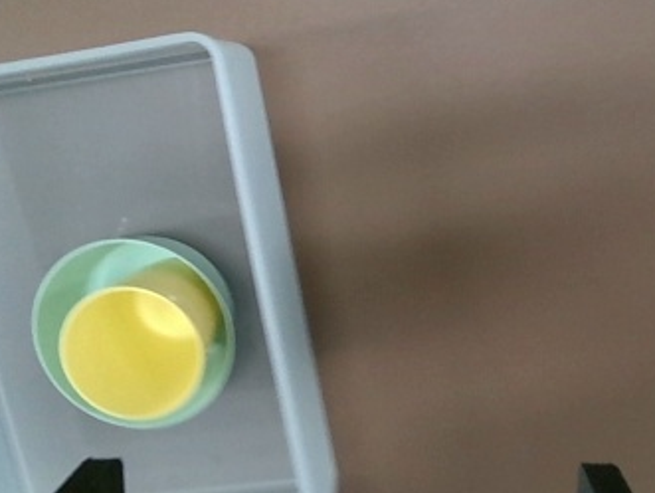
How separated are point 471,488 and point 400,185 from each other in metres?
0.22

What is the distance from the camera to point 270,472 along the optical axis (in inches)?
21.67

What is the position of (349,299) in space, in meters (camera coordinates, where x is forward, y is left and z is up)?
(0.500, -0.015, -0.034)

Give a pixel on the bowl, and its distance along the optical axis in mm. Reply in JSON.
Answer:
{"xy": [131, 260], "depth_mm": 487}

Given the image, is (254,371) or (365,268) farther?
(254,371)

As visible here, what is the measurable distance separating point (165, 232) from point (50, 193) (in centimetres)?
7.6

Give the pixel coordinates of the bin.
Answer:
[285,295]

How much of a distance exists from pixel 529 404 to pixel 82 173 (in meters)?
0.33

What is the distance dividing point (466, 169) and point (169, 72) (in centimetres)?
18.8

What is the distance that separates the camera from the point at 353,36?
1.457ft

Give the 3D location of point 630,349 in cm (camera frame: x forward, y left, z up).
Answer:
(48.6, -19.6, -6.7)

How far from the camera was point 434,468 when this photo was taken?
534mm

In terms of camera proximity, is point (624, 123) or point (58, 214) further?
point (58, 214)

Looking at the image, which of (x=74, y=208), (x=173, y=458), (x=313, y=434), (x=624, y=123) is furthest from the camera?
(x=173, y=458)

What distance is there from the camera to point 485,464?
52.7cm

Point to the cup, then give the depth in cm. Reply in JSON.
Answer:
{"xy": [131, 353], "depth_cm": 44.8}

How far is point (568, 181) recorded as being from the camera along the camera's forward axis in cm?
45.5

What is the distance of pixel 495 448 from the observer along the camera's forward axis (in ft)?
1.71

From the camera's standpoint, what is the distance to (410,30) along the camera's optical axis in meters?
0.44

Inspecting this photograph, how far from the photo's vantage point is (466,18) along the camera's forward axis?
432mm
